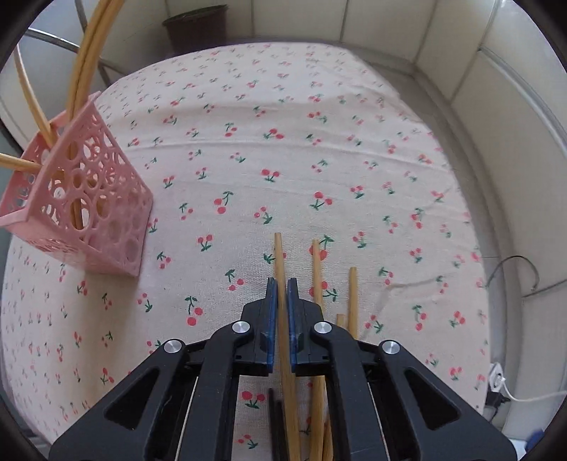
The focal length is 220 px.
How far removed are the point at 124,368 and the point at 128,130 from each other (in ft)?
0.779

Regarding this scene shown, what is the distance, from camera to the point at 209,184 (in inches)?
6.15

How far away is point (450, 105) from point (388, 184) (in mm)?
837

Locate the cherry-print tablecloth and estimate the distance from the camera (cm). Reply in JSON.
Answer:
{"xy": [283, 159], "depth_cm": 16.7}

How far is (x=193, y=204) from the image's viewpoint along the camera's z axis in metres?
0.150

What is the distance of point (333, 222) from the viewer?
5.78 inches

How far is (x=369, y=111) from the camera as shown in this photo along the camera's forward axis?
199mm

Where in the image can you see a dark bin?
[195,26]

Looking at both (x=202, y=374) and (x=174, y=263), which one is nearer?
(x=202, y=374)

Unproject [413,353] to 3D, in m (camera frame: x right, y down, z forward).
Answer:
(0.087, 0.081, 0.111)

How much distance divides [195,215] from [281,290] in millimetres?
80

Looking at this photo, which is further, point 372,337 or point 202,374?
point 372,337

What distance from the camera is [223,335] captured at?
7.1 cm

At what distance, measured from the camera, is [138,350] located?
10.6 centimetres

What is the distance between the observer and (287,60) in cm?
23.5

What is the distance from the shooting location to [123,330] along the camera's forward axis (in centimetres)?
11.0

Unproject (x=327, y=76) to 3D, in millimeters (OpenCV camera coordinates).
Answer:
(54, -190, 216)

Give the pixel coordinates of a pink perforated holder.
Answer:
[84,209]

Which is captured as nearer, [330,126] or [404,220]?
[404,220]

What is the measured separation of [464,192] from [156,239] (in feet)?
2.465
